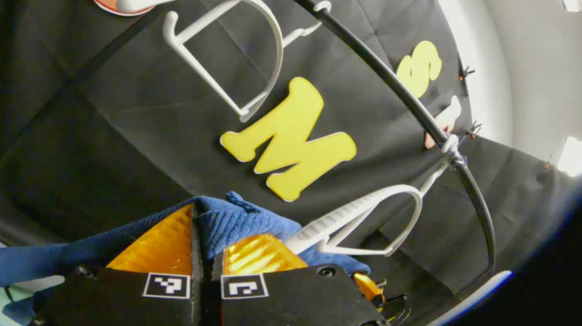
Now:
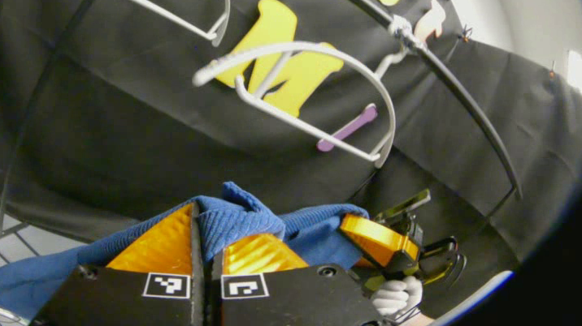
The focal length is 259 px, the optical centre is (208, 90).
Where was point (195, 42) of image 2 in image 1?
[217, 110]
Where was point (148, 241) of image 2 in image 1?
on the gripper
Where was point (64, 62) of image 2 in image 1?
[71, 92]
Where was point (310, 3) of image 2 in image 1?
[339, 89]
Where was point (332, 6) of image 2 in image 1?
[360, 95]
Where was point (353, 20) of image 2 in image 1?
[375, 113]
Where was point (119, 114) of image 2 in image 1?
[112, 161]
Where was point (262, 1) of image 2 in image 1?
[294, 80]
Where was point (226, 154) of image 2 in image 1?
hidden
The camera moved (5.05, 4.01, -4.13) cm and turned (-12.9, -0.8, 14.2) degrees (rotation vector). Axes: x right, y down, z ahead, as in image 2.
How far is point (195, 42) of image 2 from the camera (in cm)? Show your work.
In image 1: (217, 110)
Lens distortion: too large to triangulate
Depth by eye: about 62.7 cm
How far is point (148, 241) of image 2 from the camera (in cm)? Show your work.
In image 1: it moves with the camera, so can't triangulate
Depth by eye: about 9.4 cm
